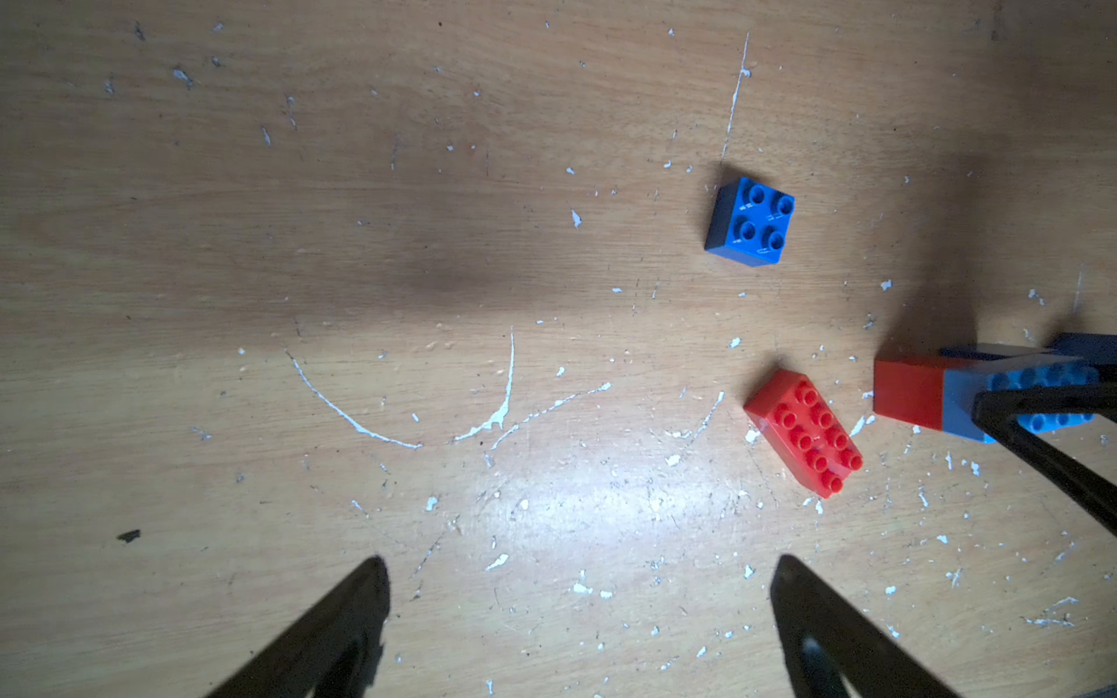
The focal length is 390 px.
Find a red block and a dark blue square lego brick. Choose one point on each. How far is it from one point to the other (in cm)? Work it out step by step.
Red block: at (789, 410), depth ≈ 20.8 cm
Dark blue square lego brick: at (746, 236), depth ≈ 19.2 cm
Gap in the image plane ≈ 8.8 cm
Depth gap = 20.8 − 19.2 = 1.6 cm
Straight-line distance = √(gap in the image plane² + depth gap²) = √(8.8² + 1.6²) = 8.9 cm
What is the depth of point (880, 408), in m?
0.242
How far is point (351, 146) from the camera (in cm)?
17.0
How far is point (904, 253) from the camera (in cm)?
23.7
